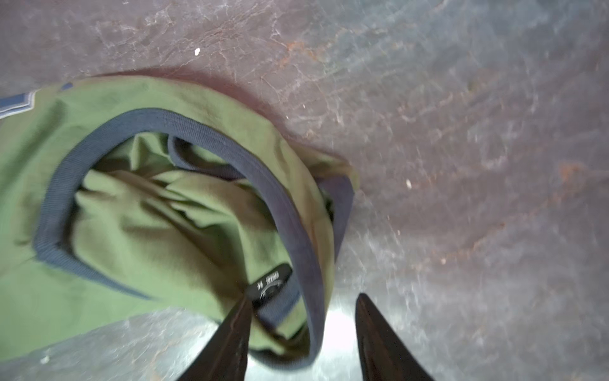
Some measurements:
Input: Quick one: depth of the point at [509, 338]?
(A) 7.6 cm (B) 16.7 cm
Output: B
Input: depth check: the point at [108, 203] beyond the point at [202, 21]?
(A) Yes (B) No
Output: B
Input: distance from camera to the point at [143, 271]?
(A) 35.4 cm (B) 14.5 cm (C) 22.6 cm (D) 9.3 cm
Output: B
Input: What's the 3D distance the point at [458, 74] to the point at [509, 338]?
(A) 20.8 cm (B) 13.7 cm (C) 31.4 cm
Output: A
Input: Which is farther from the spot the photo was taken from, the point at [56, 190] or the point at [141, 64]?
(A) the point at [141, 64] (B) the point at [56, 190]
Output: A
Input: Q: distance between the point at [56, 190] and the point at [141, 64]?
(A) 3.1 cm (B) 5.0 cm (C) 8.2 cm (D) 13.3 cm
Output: D
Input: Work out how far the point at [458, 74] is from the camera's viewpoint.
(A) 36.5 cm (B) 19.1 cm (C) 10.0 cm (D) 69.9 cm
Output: B
